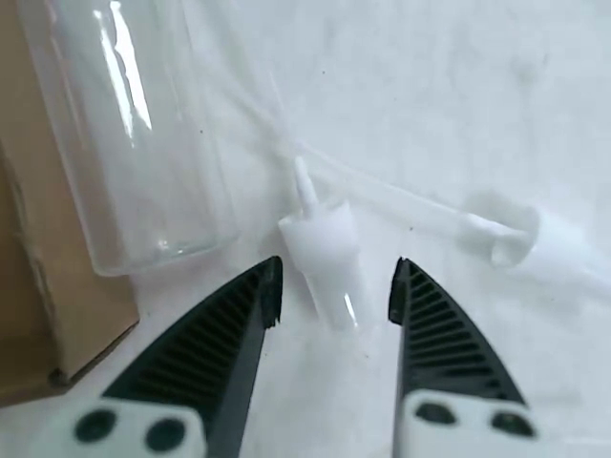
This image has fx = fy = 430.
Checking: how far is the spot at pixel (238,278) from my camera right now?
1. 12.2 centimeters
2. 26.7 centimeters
1
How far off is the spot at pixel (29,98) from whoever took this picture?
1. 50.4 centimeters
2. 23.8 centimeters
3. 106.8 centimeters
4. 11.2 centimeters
4
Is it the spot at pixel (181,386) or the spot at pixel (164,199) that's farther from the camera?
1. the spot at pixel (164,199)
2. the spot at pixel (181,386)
1
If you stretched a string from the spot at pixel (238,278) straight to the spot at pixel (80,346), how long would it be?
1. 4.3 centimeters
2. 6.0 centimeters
1
